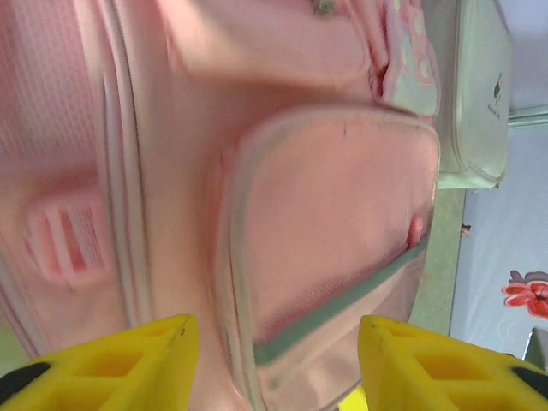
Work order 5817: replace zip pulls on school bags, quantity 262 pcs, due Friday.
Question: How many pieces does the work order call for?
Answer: The work order calls for 262 pcs.

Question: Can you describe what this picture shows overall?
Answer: A pink backpack with a front pocket fills most of the view, with two yellow gripper fingers at the bottom edge. A pale case sits at the upper right, near a light surface with a red flower design.

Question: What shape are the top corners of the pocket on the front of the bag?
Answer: The top corners of the pocket are rounded.

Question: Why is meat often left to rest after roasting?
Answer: To keep its juices in

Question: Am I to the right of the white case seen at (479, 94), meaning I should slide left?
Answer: No.

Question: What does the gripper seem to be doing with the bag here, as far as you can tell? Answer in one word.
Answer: Reaching

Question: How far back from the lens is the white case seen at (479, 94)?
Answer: 0.392 meters.

